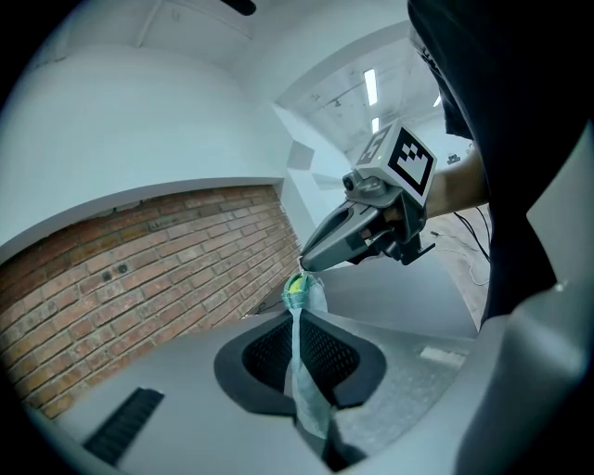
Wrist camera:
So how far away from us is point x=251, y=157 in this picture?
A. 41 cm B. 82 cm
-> B.
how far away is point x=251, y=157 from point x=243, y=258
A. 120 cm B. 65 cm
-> B.
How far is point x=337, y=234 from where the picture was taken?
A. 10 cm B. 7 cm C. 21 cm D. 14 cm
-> D.
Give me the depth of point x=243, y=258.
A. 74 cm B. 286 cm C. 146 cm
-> A.
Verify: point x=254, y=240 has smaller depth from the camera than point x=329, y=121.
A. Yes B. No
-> A.
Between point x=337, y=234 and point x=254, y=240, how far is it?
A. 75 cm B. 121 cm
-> A.
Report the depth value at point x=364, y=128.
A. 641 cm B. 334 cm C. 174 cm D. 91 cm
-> B.
